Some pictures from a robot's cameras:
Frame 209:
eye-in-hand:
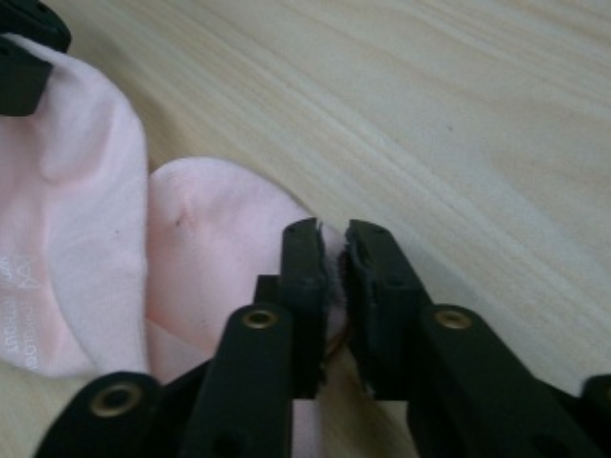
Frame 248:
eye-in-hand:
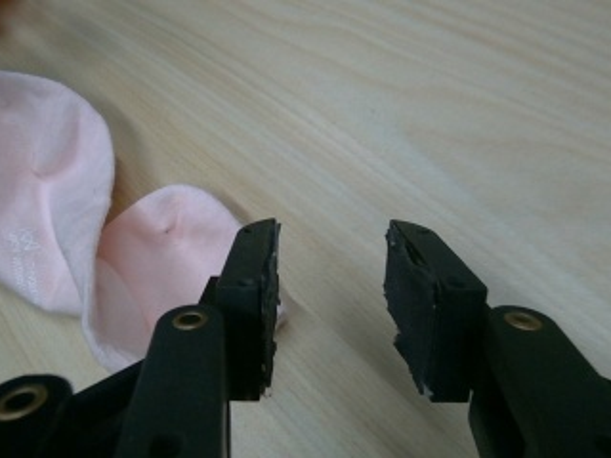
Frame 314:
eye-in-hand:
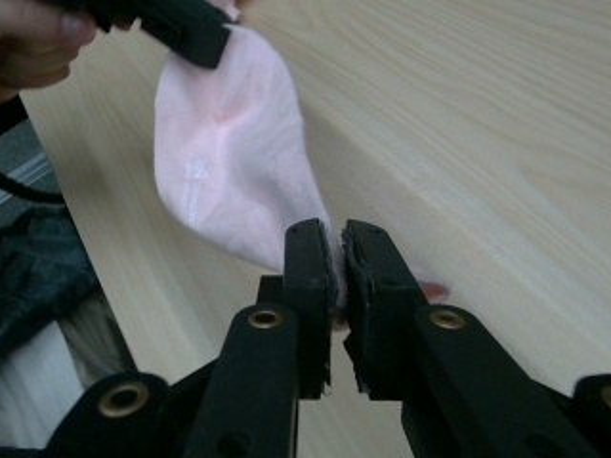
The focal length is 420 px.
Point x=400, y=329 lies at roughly 7.6 centimetres from the camera.
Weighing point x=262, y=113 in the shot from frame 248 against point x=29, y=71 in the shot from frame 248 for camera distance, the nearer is point x=262, y=113 in the shot from frame 248.
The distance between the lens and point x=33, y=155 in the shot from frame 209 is 12.0 centimetres.
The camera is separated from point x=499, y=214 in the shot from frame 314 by 22.8 centimetres.
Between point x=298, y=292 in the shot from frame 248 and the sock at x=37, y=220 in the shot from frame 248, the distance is 12.0 centimetres.
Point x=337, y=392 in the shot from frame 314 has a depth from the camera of 20.2 centimetres.
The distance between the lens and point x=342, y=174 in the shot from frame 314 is 26.2 centimetres.
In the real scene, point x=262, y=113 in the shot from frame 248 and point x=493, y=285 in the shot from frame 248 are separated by 11.2 centimetres, point to point.
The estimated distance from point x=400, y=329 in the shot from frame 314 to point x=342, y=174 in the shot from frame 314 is 19.4 centimetres.
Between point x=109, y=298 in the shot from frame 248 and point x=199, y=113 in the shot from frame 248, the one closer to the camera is point x=109, y=298 in the shot from frame 248.
